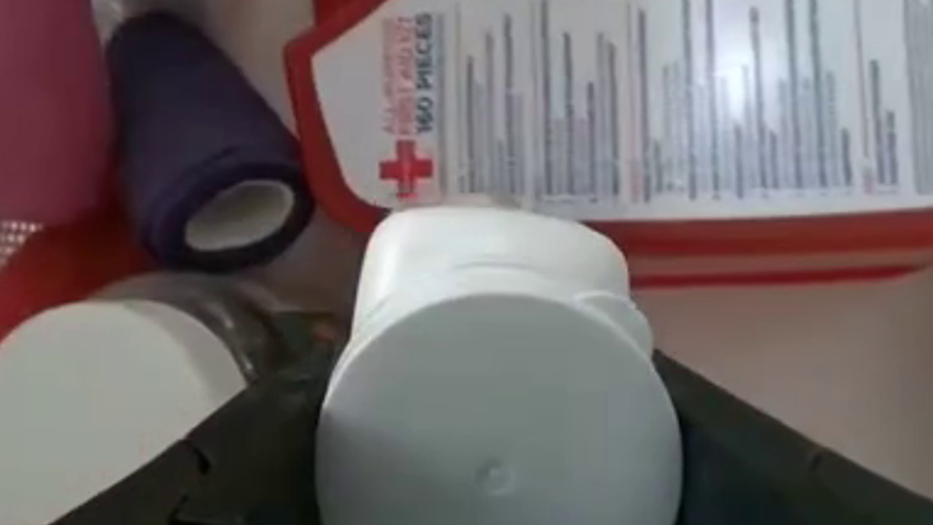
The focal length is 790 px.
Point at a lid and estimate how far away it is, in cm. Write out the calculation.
Position in the image: (497, 450)
Opposite edges: (318, 470), (680, 470)
Size in the image = 680 - 318 = 362 px
True size: about 3.8 cm
Distance = focal length * true size / size in the image = 790 * 3.8 / 362 = 8.3 cm
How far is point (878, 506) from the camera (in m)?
0.06
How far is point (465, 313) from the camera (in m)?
0.08
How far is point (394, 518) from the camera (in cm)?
8.3
